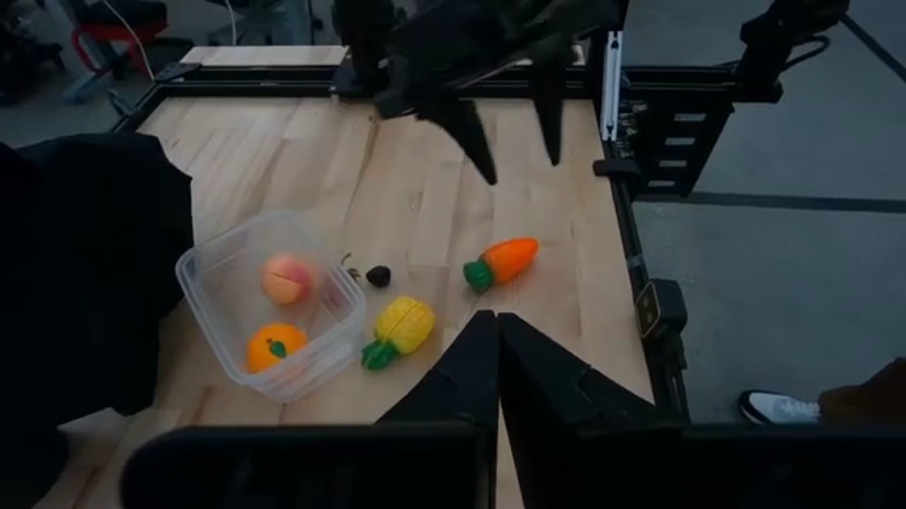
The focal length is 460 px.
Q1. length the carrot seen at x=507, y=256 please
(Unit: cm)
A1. 8.7

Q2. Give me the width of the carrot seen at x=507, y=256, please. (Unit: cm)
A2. 4.1

